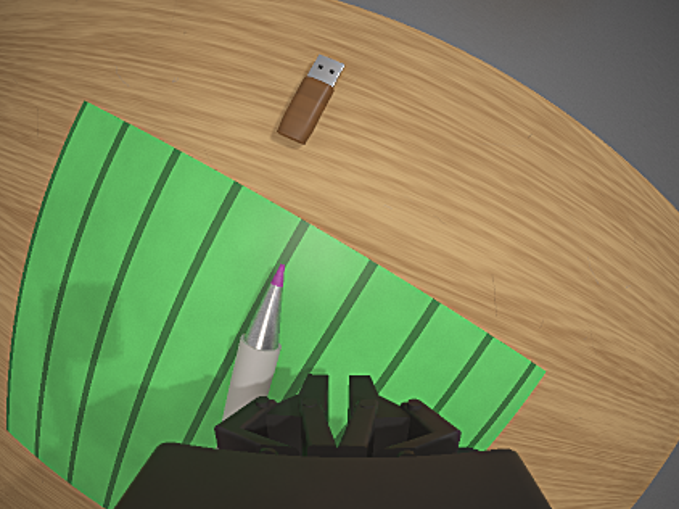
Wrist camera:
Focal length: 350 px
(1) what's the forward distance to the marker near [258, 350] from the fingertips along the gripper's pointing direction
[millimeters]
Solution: 9mm.
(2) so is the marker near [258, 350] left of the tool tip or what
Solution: Yes.
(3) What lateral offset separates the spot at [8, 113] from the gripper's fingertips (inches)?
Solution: Left: 8in.
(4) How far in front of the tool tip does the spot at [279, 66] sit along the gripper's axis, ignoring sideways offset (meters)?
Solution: 0.03m.
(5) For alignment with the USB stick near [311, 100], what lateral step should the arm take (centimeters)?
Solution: Left: 1cm.
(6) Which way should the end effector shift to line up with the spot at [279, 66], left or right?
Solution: Left.
